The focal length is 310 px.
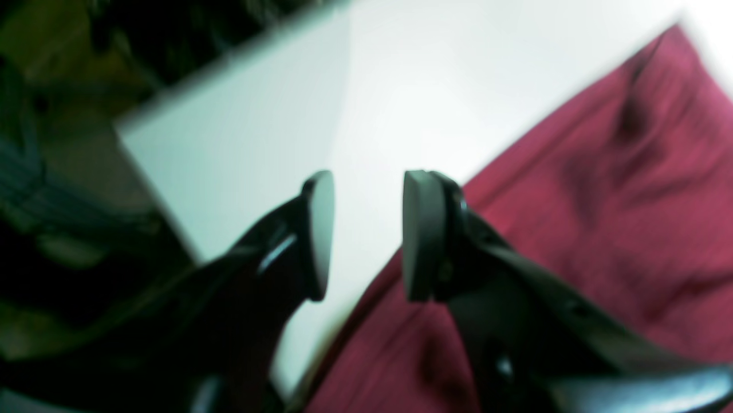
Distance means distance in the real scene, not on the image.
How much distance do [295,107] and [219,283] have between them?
173mm

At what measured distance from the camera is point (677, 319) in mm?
176

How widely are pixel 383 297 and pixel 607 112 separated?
213 millimetres

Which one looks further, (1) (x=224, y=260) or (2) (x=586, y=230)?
(2) (x=586, y=230)

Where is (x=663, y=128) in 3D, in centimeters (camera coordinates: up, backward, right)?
(6.0, -22.5, 21.4)

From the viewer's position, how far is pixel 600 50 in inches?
9.78

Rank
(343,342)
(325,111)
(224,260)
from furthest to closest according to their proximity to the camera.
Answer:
(325,111)
(343,342)
(224,260)

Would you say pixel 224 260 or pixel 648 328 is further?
pixel 648 328

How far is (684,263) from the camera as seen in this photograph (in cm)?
18.8

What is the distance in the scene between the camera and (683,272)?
18.5 cm

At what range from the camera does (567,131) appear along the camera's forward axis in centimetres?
21.8

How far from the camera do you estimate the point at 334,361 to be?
15.9 cm

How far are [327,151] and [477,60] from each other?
137 mm

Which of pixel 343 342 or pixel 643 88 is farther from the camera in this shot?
pixel 643 88

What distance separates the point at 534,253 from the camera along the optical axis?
185mm

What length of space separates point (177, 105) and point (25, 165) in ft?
1.185

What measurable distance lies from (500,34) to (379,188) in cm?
16.9

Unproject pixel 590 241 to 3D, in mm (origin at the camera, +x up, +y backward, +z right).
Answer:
(-19, -190, 134)

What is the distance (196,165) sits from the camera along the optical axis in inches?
7.62

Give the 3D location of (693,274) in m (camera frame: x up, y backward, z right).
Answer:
(-0.039, -0.185, 0.195)

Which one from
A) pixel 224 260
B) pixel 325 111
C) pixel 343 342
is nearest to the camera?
pixel 224 260

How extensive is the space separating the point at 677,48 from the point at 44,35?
1814 mm

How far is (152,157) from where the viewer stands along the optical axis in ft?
0.634
